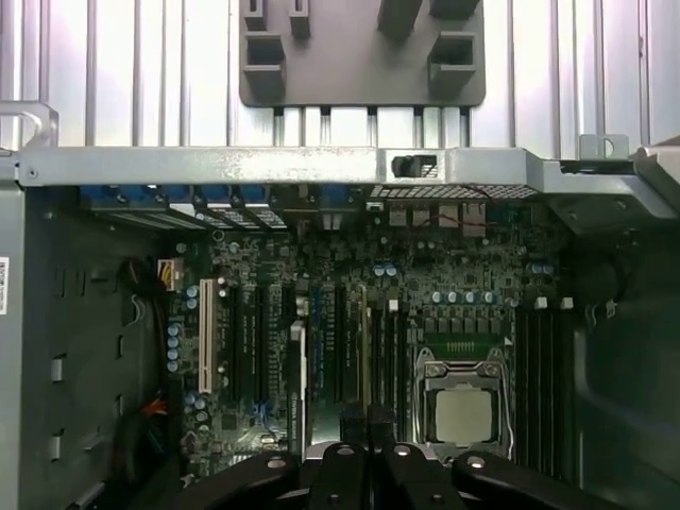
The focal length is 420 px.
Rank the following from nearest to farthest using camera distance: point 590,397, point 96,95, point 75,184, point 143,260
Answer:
point 75,184 → point 143,260 → point 590,397 → point 96,95

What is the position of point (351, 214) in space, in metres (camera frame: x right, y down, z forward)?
(0.007, -0.027, 0.239)

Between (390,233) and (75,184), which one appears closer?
(75,184)

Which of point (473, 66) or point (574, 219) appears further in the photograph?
point (473, 66)

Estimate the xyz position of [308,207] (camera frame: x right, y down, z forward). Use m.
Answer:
(-0.016, -0.029, 0.225)

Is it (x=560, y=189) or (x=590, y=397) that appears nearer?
(x=560, y=189)

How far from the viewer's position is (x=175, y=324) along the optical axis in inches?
12.81

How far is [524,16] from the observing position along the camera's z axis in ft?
1.189

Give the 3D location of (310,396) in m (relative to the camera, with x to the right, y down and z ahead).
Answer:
(-0.017, 0.084, 0.260)

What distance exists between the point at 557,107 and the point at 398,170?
256mm

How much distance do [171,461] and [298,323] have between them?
0.442 ft

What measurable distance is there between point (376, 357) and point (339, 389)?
0.038 metres

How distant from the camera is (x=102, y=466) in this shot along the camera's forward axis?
248 millimetres

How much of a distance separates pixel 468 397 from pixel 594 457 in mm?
100

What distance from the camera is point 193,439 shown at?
1.071 ft

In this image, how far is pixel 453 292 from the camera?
12.94 inches

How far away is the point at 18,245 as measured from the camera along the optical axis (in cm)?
18.4

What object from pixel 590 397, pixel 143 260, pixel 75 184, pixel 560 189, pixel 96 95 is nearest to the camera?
pixel 75 184

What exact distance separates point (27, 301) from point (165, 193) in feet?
0.259

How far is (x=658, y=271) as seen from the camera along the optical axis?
24.6cm

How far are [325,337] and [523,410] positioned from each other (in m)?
0.167

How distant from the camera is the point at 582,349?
32.9 centimetres

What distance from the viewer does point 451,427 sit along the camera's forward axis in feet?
1.060
